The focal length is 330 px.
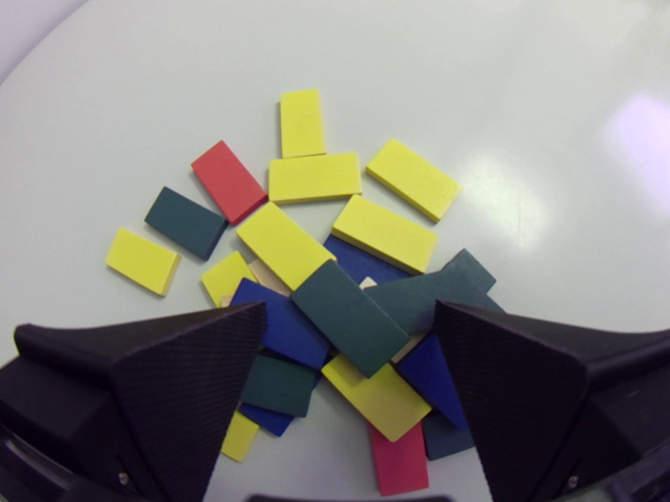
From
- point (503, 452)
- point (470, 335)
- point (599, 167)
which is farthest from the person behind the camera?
point (599, 167)

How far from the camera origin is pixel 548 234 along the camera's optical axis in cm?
14.0

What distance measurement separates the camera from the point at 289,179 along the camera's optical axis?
0.147 m

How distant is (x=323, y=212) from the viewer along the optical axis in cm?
14.7

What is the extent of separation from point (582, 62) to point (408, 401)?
0.859 feet

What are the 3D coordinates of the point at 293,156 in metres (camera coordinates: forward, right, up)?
(0.151, -0.020, 0.044)

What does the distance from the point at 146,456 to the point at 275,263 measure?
0.092 m

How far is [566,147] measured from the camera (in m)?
0.151

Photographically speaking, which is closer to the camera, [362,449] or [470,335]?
[470,335]

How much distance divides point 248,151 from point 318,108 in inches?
1.64

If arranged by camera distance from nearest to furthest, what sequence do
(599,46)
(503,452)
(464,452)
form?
(503,452)
(464,452)
(599,46)

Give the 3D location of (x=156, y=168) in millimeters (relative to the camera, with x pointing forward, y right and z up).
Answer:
(158, -98, 43)

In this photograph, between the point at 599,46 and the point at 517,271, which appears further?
the point at 599,46

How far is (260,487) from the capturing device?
0.390ft

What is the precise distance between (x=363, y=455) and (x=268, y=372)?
0.055 meters

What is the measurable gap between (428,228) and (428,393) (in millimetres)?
72

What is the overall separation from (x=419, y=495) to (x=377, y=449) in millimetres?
35

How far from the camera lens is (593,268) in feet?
0.440

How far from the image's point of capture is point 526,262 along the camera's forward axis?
137 millimetres

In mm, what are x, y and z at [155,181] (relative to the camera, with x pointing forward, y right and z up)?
(156, -97, 35)

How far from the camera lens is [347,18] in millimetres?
180

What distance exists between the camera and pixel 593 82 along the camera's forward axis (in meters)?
0.164
